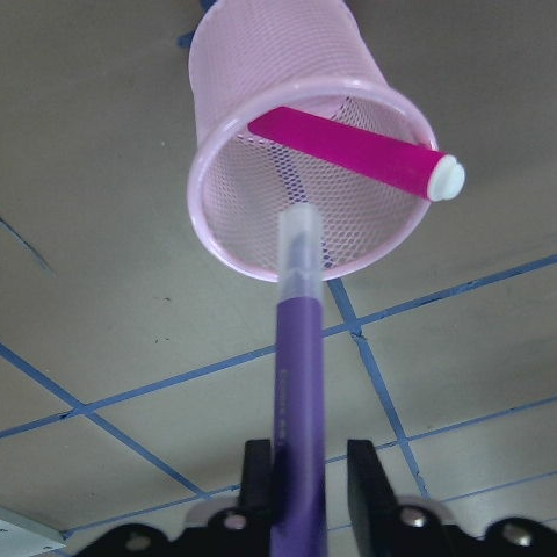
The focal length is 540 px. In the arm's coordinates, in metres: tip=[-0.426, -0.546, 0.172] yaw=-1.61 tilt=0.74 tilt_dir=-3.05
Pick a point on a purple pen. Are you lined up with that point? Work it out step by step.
Purple pen: pixel (298, 279)
Going straight down, the gripper lands at: (269, 256)
Offset right in the image: about 0.004 m
Offset up in the image: about 0.034 m (measured parallel to the ground, though from here the point appears below the landing spot)
Image right, in the arm's axes = (cos(yaw), sin(yaw)) = (cos(-1.61), sin(-1.61)) = (-0.039, -0.999)
Image up, in the arm's axes = (-sin(yaw), cos(yaw)) = (0.999, -0.039)
Move = offset right * image right + offset up * image up = 0.004 * (-0.039, -0.999) + 0.034 * (0.999, -0.039) = (0.034, -0.005) m
Goal = tip + move = (-0.426, -0.546) + (0.034, -0.005) = (-0.392, -0.551) m
Distance to move = sqrt(0.034^2 + (-0.005)^2) = 0.034 m
Lined up (within 0.02 m)? 0.034 >= 0.02, so no
